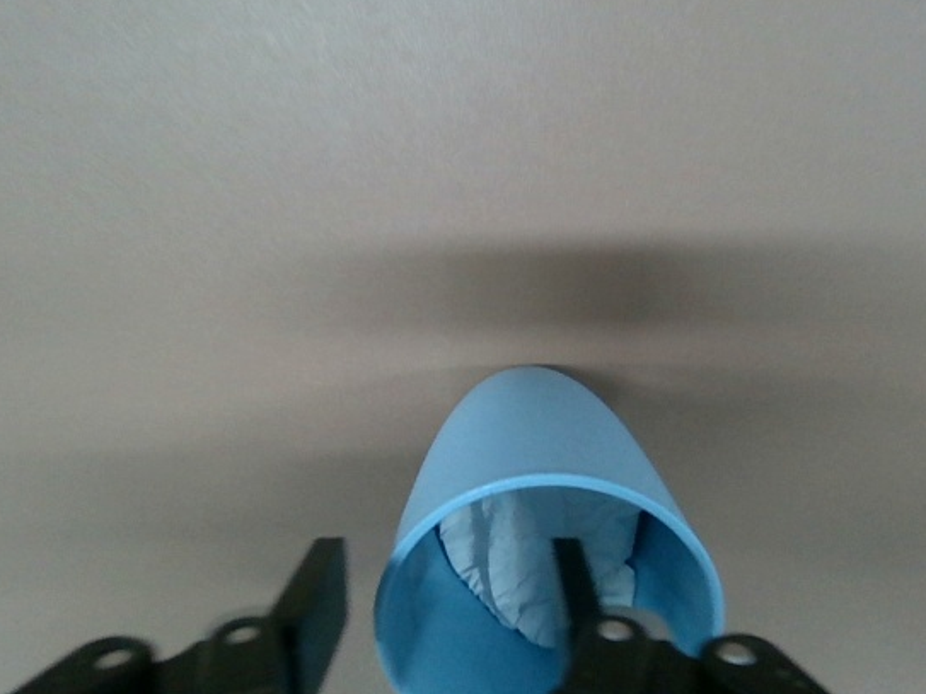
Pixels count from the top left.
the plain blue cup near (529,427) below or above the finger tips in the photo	above
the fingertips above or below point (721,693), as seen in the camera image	above
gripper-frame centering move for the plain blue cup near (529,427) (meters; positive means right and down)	[0.021, -0.034]
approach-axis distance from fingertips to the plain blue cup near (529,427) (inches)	0.4
